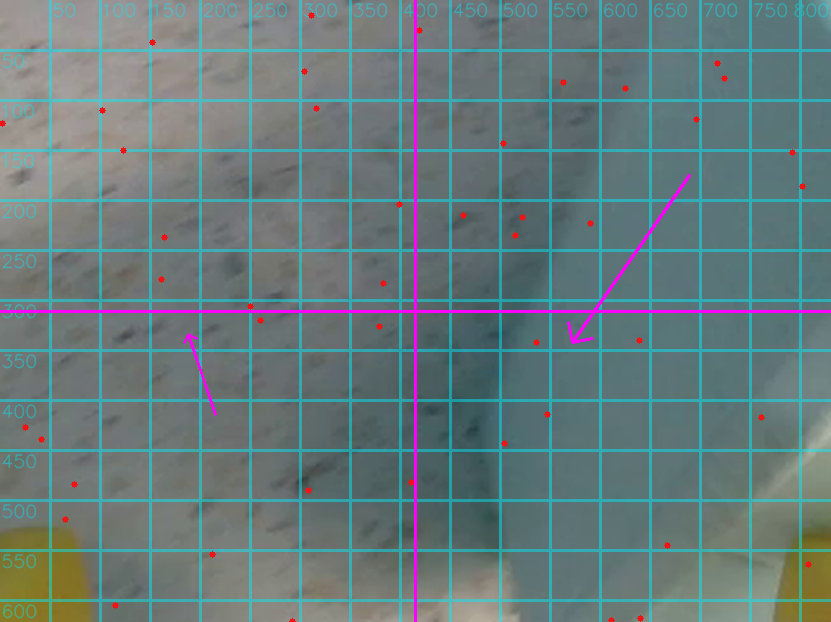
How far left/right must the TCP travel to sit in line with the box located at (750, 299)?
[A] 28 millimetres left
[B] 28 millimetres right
[B] 28 millimetres right
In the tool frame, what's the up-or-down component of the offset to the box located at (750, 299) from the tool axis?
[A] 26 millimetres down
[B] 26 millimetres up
[B] 26 millimetres up
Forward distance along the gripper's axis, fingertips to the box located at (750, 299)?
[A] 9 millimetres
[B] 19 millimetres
[A] 9 millimetres
